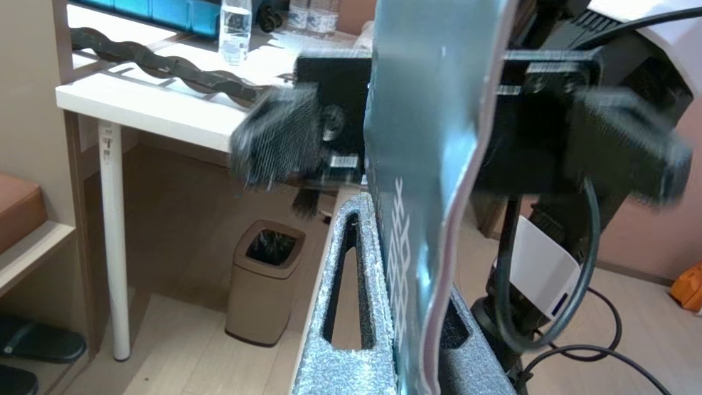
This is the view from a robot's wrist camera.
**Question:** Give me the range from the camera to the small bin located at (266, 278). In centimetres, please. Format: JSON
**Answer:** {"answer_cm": 119.9}

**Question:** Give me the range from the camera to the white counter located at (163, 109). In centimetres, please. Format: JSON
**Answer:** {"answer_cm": 79.4}

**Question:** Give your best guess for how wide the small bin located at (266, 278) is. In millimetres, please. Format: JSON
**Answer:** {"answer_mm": 177}

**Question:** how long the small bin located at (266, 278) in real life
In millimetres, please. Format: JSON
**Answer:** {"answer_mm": 357}

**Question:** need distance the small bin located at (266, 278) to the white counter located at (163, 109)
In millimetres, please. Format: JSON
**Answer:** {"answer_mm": 537}

